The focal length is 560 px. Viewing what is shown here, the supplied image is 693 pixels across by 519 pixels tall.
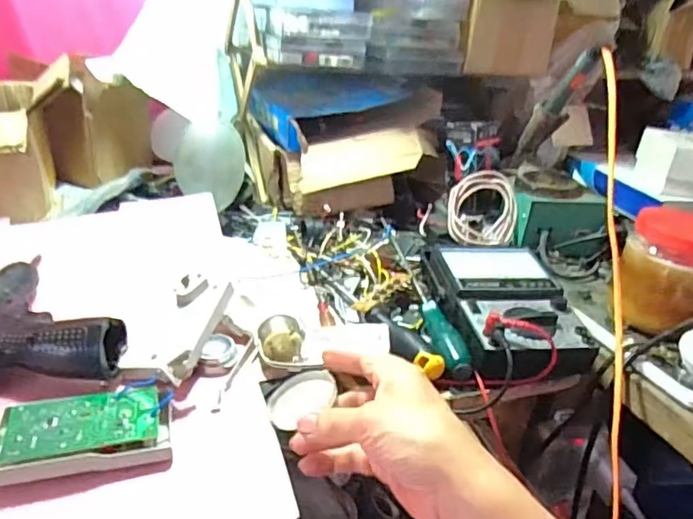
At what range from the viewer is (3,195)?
688 mm

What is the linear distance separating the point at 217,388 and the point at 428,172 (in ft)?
1.573

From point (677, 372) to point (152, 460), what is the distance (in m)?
0.438

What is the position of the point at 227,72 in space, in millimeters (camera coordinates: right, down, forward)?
(-185, -293, 878)

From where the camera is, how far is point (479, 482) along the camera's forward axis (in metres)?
0.312

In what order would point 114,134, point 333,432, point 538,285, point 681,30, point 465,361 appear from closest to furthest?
point 333,432, point 465,361, point 538,285, point 114,134, point 681,30

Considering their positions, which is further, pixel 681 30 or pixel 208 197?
pixel 681 30

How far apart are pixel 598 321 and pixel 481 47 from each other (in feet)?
1.194

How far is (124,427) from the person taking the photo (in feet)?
1.285

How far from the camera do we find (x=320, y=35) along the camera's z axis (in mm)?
665

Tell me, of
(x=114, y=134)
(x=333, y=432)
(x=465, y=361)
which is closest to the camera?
(x=333, y=432)

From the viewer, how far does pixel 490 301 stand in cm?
52.8

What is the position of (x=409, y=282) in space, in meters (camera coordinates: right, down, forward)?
(0.067, 0.025, 0.601)

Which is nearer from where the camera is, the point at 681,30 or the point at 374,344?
the point at 374,344

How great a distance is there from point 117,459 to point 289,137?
431 mm

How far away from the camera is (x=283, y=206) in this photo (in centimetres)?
72.6

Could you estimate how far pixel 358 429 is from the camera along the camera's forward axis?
0.351 meters

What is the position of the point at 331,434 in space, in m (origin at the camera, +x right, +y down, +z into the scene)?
(-0.010, 0.114, 0.367)

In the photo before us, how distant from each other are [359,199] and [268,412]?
366 mm

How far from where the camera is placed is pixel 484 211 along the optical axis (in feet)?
2.423

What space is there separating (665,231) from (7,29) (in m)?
0.838

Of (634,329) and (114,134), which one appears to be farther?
(114,134)

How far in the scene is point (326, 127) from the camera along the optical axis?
2.539 feet
